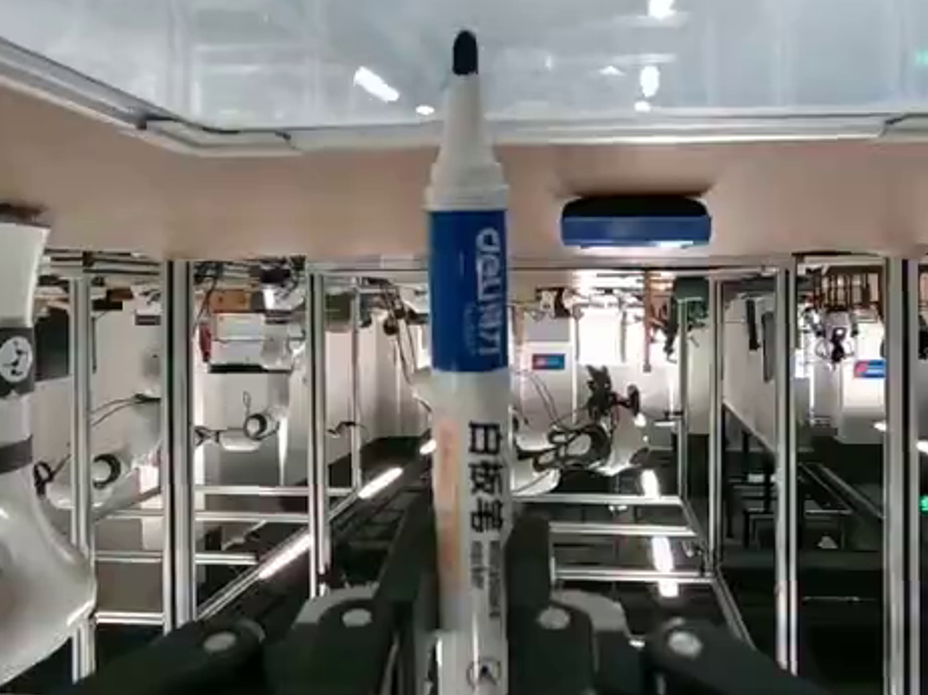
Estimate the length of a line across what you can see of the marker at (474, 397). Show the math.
True size ≈ 1.3 cm
Endpoints: (433, 398), (508, 397)
Apparent size = √((508 - 433)² + (398 - 397)²) = 75 px
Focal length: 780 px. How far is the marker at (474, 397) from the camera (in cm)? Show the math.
Distance from the camera = focal length · true size / apparent size = 780 · 1.3 / 75 = 13.5 cm
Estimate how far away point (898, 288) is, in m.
1.21
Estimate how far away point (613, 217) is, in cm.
55.1
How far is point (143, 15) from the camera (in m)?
0.17
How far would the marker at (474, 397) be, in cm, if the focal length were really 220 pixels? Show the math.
Distance from the camera = focal length · true size / apparent size = 220 · 1.3 / 75 = 3.8 cm
